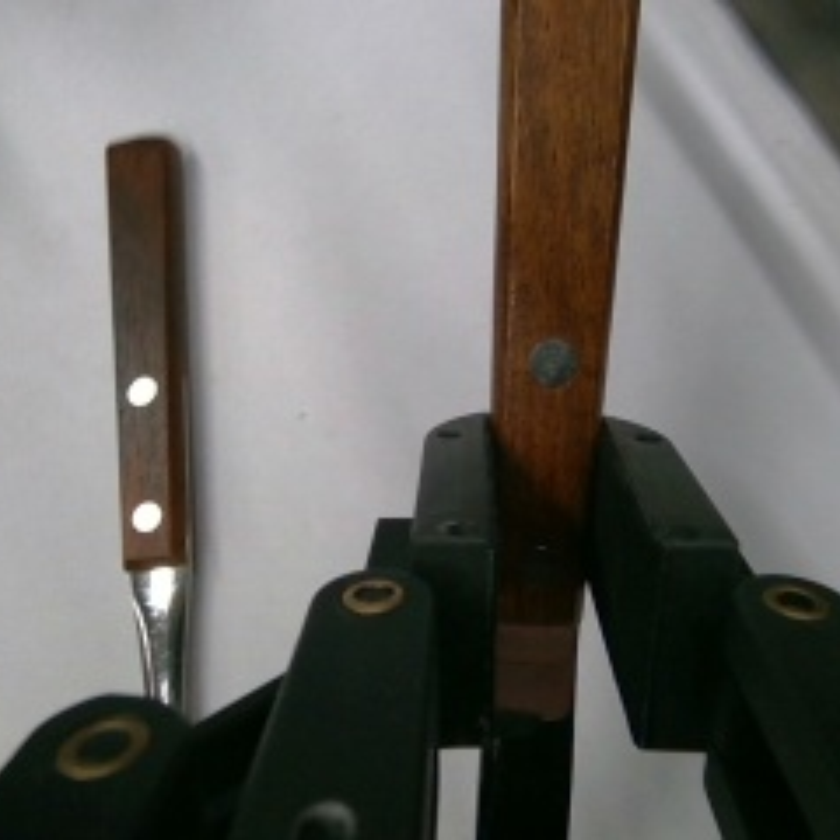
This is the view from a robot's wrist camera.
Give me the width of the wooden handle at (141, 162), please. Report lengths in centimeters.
1.4 cm
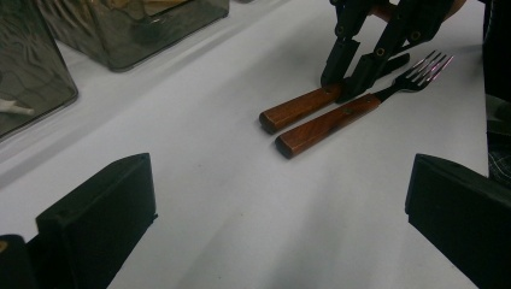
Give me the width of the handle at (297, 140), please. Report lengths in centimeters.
1.4 cm
